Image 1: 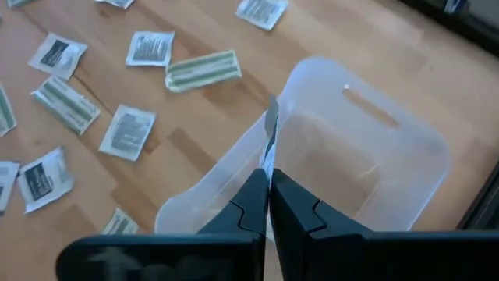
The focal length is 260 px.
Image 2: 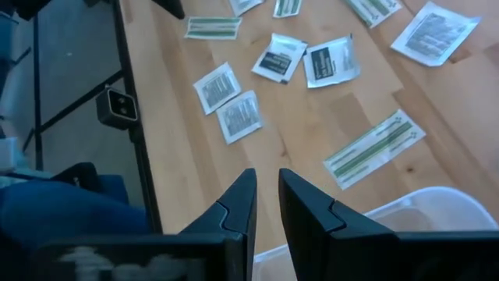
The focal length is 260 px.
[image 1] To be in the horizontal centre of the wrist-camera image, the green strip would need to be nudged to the right.
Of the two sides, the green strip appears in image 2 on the right.
